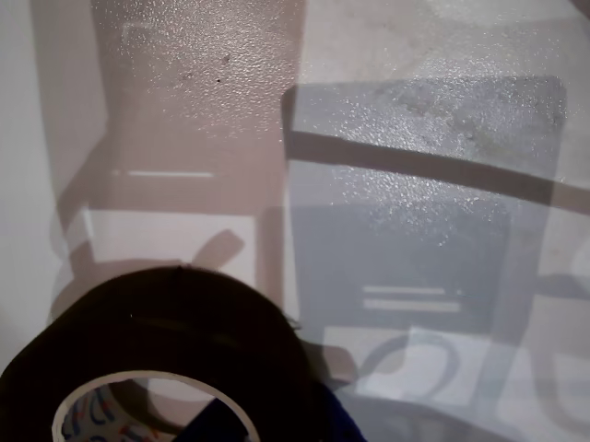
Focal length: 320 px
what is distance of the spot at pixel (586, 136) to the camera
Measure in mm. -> about 64 millimeters
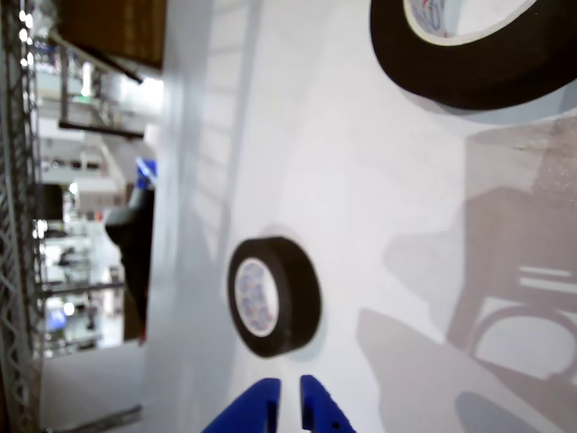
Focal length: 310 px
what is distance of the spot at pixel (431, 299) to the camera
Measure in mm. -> about 116 millimeters
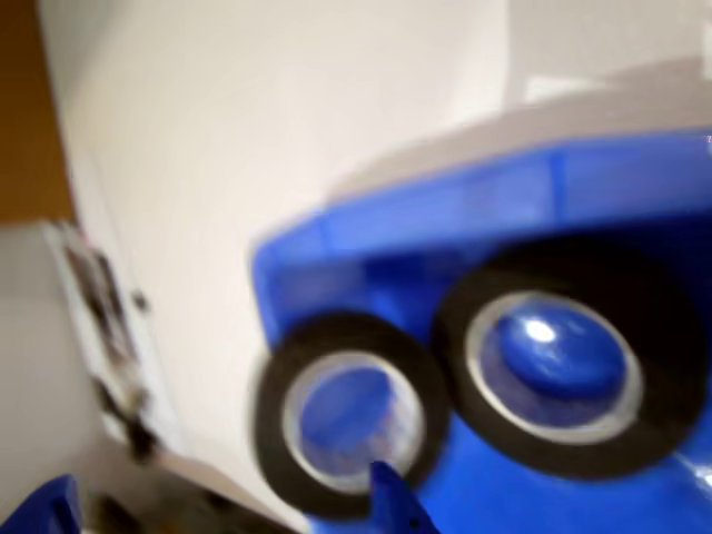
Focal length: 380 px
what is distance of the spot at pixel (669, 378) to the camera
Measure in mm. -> about 100 millimeters
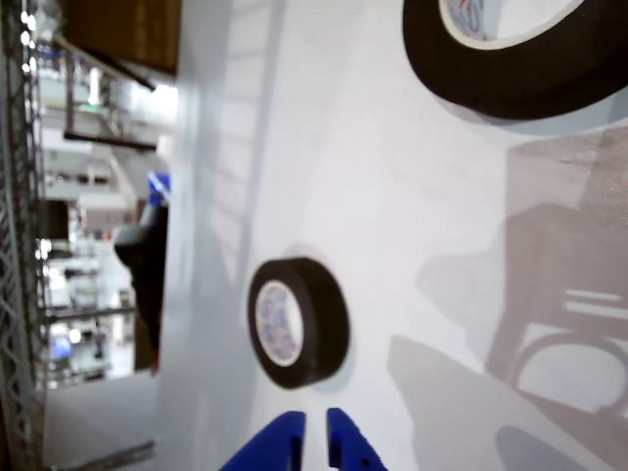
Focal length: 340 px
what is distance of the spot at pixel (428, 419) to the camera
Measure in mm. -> about 133 millimeters
